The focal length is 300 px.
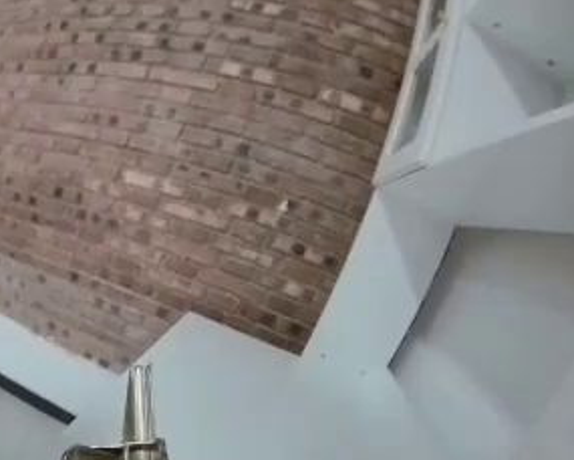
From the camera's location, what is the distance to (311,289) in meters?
0.967

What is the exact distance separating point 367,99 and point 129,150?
742 mm

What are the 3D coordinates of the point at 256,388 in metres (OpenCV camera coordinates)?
(-0.046, 0.309, 0.557)

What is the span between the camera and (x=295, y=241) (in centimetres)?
96.4

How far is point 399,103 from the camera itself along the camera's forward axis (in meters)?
0.827

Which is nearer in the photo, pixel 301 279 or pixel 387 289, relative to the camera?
pixel 387 289

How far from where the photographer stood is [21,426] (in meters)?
0.722

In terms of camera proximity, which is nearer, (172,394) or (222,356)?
(172,394)

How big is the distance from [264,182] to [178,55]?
0.498 meters

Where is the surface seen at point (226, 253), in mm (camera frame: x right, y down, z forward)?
(-184, 68, 952)

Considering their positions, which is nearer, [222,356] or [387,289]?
[222,356]

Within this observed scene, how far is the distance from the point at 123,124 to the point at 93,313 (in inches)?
26.96

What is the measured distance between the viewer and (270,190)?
37.71 inches

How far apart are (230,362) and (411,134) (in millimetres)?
657

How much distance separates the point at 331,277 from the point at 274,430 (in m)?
0.578

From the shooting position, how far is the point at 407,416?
643 mm

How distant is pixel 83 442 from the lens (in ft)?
0.769

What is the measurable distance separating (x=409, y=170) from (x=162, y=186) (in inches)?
27.30

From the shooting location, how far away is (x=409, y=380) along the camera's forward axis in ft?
2.494

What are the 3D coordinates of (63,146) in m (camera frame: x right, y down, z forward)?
(-0.750, -0.352, 0.918)

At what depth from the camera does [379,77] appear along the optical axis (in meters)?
0.970
